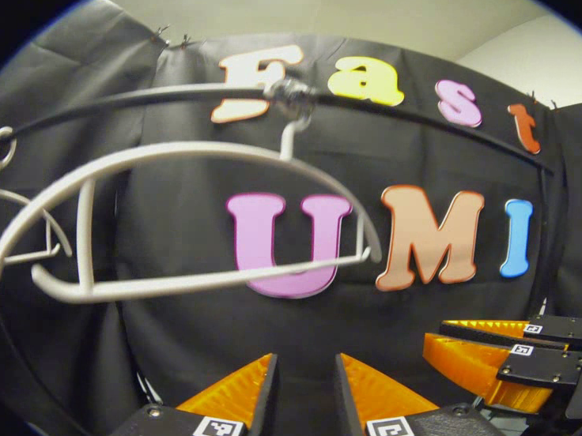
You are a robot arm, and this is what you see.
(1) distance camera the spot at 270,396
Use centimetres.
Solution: 9.4 cm
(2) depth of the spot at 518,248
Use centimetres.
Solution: 51.9 cm
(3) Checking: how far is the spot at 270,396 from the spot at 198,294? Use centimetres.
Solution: 52.9 cm
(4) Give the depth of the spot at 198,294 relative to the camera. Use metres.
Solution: 0.564 m
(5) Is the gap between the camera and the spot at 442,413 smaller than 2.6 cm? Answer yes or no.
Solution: No
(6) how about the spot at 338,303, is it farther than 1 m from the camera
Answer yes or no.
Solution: No
